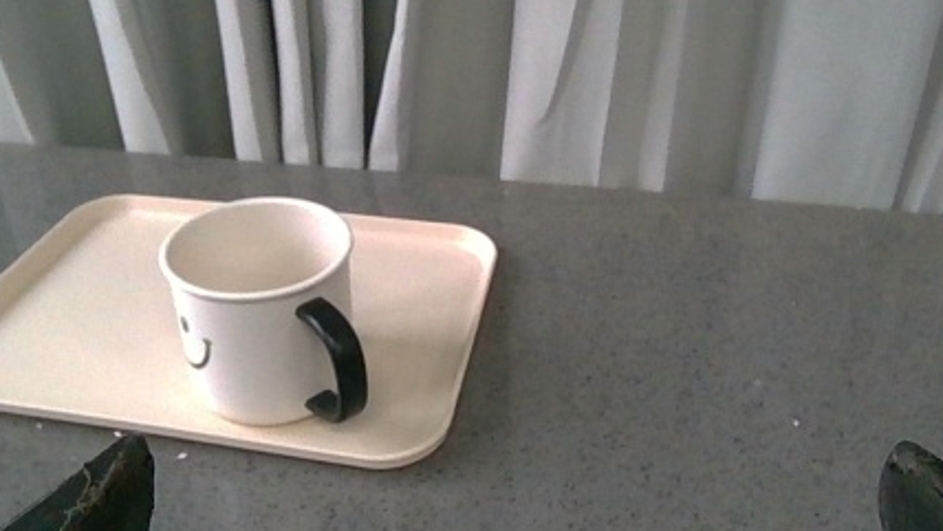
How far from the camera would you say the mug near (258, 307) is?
~401 millimeters
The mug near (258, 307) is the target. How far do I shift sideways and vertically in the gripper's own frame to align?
left: 94 millimeters, down: 146 millimeters
